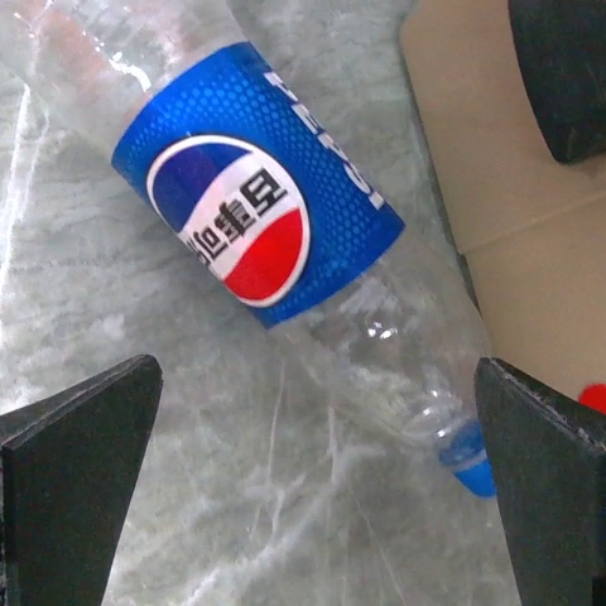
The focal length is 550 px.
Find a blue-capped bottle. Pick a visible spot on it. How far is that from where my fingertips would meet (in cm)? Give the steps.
Where the fingertips would meet: at (317, 369), depth ~ 14.9 cm
Blue-capped bottle: at (148, 70), depth ~ 15.6 cm
Forward = object depth - fingertip depth = 15.6 - 14.9 = 0.7 cm
Right of the fingertips ~ -4.9 cm
Down from the fingertips ~ -8.5 cm
Total distance = sqrt(forward**2 + right**2 + down**2) = sqrt(0.7**2 + (-4.9)**2 + (-8.5)**2) = 9.8 cm
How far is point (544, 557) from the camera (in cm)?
10.1
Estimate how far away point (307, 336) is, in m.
0.173
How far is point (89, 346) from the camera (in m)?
0.182
